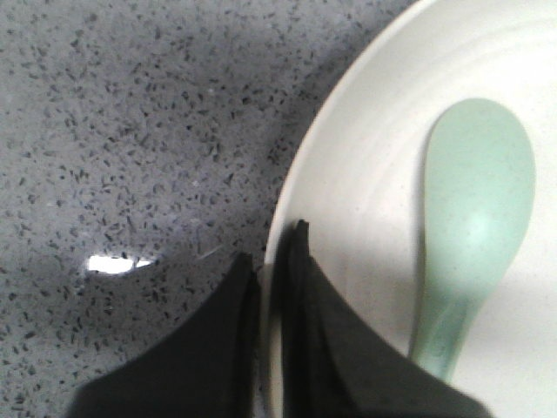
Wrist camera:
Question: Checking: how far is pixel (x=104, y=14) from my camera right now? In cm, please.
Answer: 13.8 cm

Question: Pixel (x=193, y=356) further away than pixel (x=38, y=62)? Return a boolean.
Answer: False

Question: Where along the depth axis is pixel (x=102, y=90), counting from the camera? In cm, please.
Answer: 13.8 cm

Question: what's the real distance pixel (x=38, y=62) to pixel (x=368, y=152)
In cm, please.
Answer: 11.1 cm

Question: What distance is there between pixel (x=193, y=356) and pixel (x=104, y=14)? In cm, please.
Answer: 11.6 cm

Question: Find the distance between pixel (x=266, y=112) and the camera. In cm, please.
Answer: 14.3 cm

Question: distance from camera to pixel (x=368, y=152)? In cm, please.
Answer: 14.7 cm

